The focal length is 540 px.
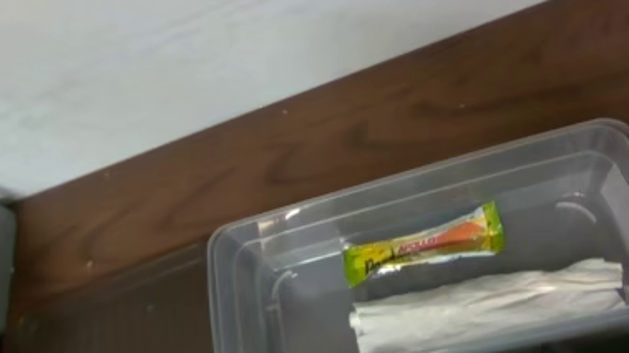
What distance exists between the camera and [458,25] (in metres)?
0.577

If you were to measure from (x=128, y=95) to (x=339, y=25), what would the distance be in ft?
0.759

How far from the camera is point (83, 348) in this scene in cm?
54.5

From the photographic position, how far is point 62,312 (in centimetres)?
57.5

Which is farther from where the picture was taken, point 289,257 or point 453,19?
point 453,19

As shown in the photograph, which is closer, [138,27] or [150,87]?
[138,27]

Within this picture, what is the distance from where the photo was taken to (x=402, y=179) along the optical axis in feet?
1.477

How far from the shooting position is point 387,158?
1.785 ft

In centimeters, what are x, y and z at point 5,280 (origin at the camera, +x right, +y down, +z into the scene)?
(-37.4, 12.7, 61.2)

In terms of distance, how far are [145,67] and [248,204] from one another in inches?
6.94

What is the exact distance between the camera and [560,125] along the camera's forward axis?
1.663ft

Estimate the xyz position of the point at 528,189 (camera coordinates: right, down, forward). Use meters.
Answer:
(0.174, 0.011, 0.461)

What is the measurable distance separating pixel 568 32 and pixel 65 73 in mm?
493

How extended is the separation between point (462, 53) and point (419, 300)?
269 mm

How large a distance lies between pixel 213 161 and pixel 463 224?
0.936ft

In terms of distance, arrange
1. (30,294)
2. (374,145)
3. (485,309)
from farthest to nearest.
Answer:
(30,294) → (374,145) → (485,309)

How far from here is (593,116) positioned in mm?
502

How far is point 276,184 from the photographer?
0.569 m

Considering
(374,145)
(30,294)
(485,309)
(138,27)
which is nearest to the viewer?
(485,309)

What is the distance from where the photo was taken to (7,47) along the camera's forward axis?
477 mm

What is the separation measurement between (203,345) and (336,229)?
17.5cm

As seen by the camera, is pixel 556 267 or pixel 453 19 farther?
pixel 453 19

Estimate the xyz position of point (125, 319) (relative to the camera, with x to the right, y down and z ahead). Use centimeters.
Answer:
(-20.0, 15.1, 54.7)
